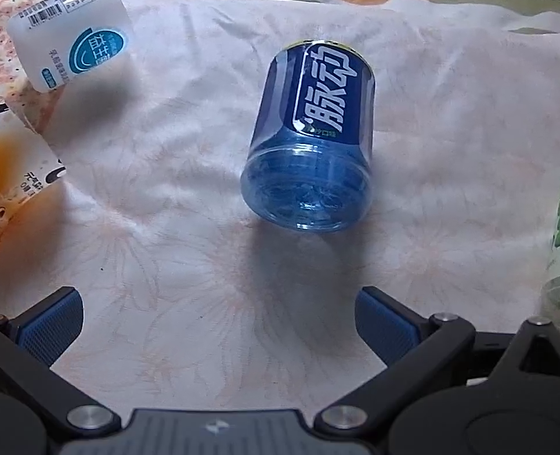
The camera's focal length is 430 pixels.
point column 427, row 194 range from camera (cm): 25
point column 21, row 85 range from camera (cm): 26
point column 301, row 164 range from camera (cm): 19
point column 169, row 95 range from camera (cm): 26
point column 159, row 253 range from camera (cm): 22
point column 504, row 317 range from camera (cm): 23
